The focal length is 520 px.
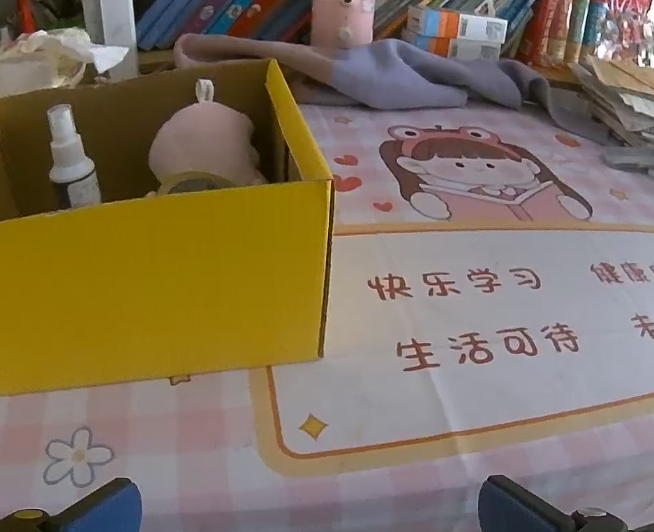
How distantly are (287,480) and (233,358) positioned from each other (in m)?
0.078

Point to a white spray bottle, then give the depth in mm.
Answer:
(70, 160), 320 mm

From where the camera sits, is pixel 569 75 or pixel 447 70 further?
pixel 569 75

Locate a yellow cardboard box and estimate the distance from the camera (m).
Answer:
[115,285], 0.236 m

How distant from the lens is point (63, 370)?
0.857ft

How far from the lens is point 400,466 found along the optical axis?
249mm

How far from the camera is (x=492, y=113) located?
2.223ft

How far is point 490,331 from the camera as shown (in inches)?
13.09

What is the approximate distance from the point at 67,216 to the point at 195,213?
0.188ft

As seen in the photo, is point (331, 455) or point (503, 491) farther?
point (331, 455)

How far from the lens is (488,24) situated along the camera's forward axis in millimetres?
708

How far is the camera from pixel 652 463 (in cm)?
26.3

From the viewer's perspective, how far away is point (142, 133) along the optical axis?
0.398m

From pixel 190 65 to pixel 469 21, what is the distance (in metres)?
0.406

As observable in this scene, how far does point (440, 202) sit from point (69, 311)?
0.332m

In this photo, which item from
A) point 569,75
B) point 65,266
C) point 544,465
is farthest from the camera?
point 569,75

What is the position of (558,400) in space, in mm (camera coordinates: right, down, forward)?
(143, 78, 289)

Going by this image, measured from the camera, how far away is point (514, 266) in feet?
1.294

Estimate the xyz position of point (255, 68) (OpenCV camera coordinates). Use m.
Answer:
(-0.054, -0.158, 0.391)

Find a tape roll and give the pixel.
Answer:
(195,182)
